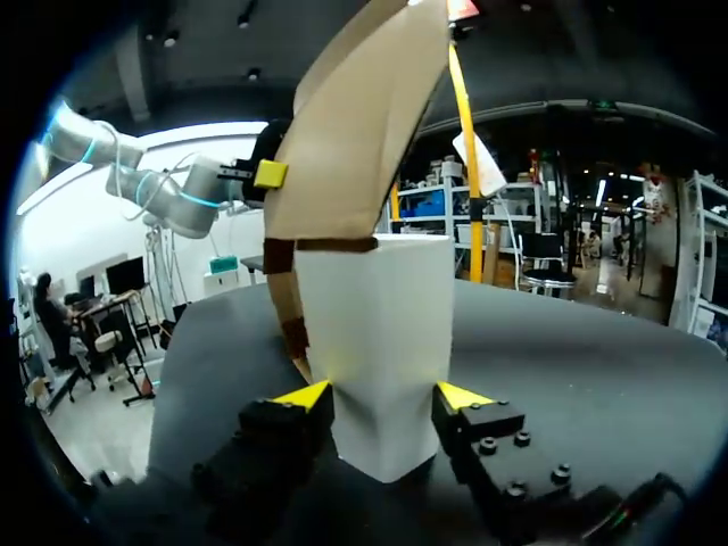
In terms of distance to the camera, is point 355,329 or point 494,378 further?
point 494,378

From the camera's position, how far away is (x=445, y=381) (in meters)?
0.11

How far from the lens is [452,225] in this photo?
9.253 feet

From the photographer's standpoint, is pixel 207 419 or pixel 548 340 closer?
pixel 207 419

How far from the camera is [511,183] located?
6.831 ft

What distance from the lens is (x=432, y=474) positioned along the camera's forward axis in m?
0.12

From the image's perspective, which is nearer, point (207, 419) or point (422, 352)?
point (422, 352)

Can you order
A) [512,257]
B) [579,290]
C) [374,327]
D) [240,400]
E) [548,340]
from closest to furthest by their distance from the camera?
1. [374,327]
2. [240,400]
3. [548,340]
4. [512,257]
5. [579,290]

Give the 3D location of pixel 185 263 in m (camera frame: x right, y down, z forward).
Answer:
(-2.297, -0.339, 2.108)

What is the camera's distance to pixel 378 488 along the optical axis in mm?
110

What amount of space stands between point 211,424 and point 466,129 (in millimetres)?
912

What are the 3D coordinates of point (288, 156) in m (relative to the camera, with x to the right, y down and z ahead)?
(-0.081, -0.119, 0.173)

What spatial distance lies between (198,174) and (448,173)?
9.490 feet

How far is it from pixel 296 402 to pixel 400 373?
0.04m

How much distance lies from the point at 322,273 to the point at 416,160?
4.16m

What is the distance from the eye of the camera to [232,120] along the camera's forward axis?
73.10 inches

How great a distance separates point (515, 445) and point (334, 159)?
136mm

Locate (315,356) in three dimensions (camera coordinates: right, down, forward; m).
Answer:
(-0.032, 0.032, 0.111)

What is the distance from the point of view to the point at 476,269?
2.425 ft

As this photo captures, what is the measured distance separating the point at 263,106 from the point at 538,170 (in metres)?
3.36

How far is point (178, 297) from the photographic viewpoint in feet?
6.67

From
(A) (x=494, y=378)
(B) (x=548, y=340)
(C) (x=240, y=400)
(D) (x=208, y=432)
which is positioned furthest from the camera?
(B) (x=548, y=340)

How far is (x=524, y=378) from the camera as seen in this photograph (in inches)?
7.99
